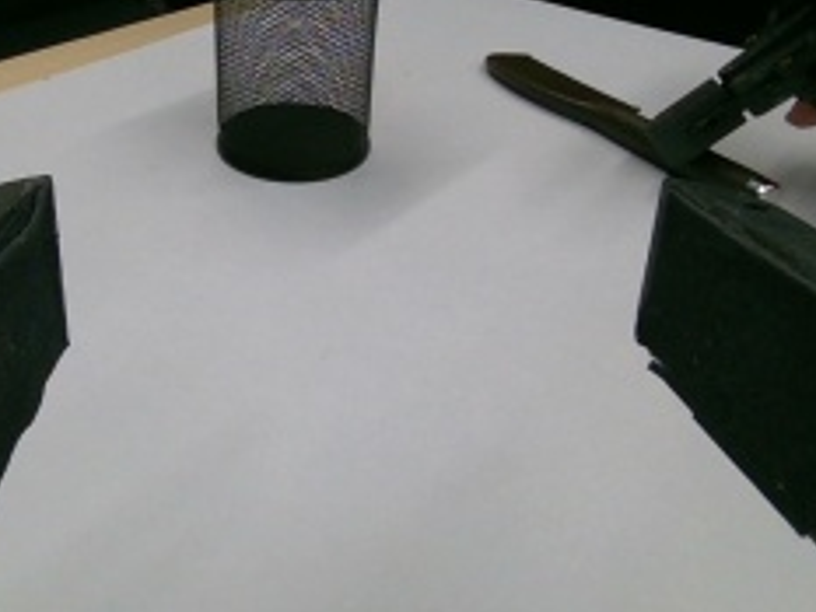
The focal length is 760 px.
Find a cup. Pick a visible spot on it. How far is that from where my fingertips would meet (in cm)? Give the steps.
Where the fingertips would meet: at (368, 233), depth ≈ 11.2 cm
Cup: at (278, 113), depth ≈ 36.8 cm
Forward = object depth − fingertip depth = 36.8 − 11.2 = 25.6 cm
Right of the fingertips ≈ -2.1 cm
Down from the fingertips ≈ -5.4 cm
Total distance = √(forward² + right² + down²) = √(25.6² + (-2.1)² + (-5.4)²) = 26.2 cm
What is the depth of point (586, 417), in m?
0.259
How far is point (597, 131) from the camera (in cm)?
44.3
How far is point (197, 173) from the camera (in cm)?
39.4
